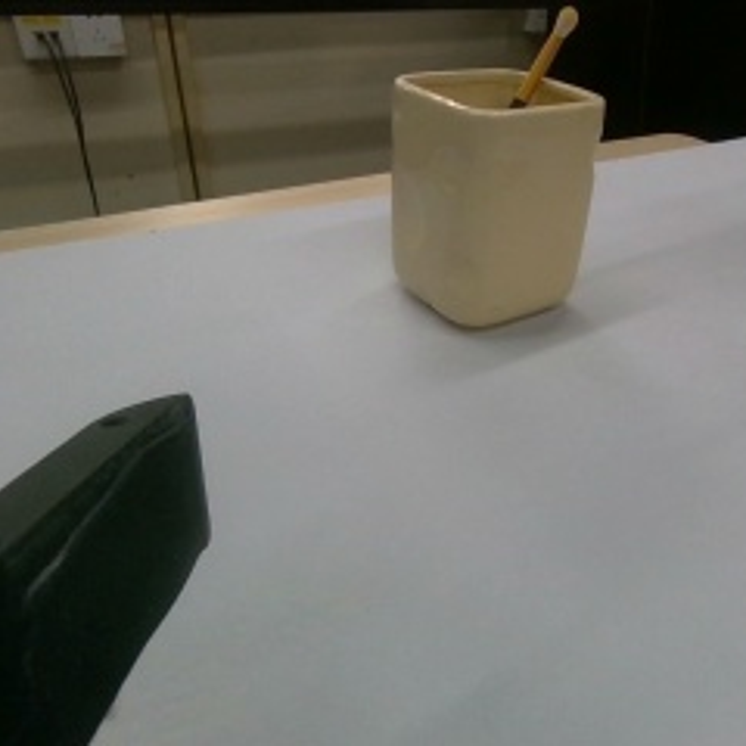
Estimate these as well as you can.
how long the cup at x=492, y=194 in real life
Roughly is fine.
5 inches
Teleop here, how wide is the cup at x=492, y=194 so I can set the jaws? Roughly is fine.
4 inches
Let me know the depth of the cup at x=492, y=194. Roughly is fine.
12 inches
